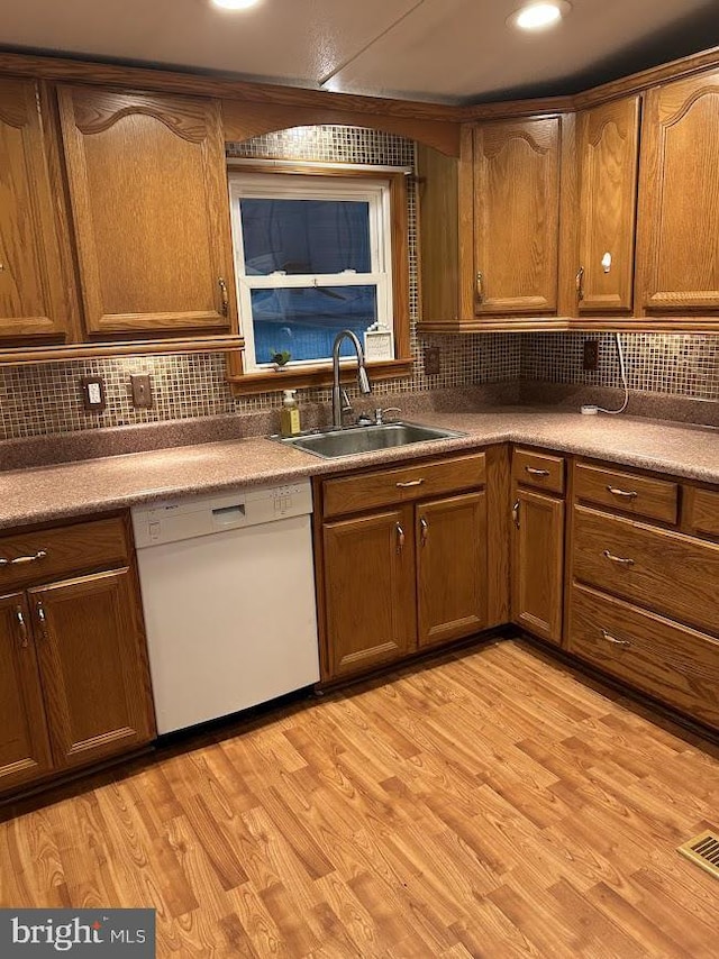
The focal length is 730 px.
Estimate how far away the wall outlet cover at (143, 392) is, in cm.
273.0
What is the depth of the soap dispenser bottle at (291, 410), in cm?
294.5
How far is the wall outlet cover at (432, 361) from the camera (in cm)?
336.9
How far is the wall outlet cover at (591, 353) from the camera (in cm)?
325.8
